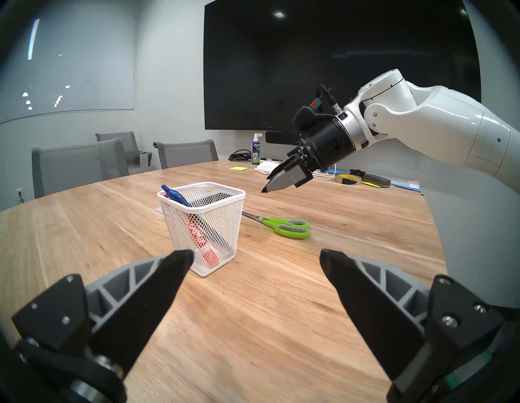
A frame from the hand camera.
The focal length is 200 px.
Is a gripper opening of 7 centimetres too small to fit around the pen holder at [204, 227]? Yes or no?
Yes
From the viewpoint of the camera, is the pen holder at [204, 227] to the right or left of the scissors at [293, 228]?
Left
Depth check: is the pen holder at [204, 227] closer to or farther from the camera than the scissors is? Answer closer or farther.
Closer
